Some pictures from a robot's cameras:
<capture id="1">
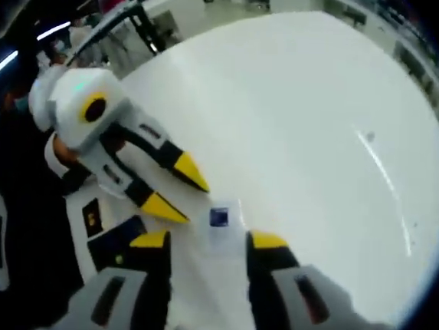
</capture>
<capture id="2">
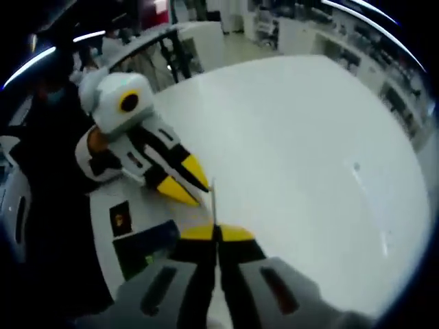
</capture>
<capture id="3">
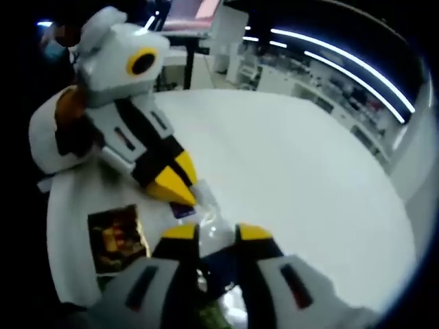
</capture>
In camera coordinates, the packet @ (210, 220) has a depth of 13.3 centimeters.
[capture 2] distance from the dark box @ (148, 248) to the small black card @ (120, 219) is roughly 8.8 centimeters
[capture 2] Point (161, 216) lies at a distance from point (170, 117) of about 23.3 centimeters.
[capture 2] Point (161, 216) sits 22.0 centimeters from the camera.
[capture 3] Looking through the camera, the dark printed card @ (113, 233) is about 9.9 centimeters away.
